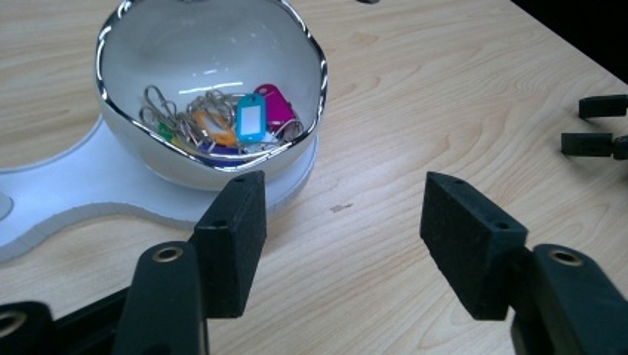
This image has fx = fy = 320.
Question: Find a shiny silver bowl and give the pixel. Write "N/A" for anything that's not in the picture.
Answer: column 214, row 82

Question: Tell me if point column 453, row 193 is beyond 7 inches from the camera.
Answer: no

